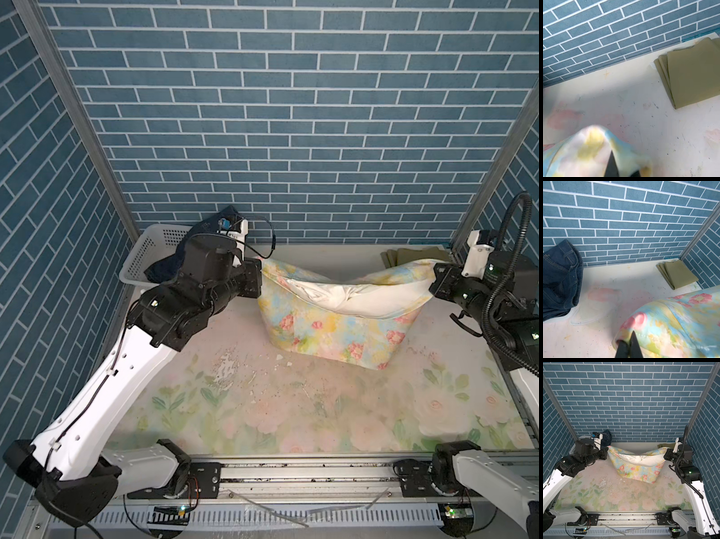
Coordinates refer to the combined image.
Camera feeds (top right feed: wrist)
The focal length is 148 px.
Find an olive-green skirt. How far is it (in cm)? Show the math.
Position in the image: (706, 71)
Endpoints: (694, 44), (713, 96)
Size in pixels = √((713 - 694)² + (96 - 44)²) = 55 px
Actual size ≈ 18.6 cm
Distance from the camera = focal length · actual size / size in pixels = 148 · 18.6 / 55 = 50.1 cm
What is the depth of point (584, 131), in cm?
11.7
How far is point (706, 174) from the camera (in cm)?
35.1
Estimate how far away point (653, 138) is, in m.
0.437
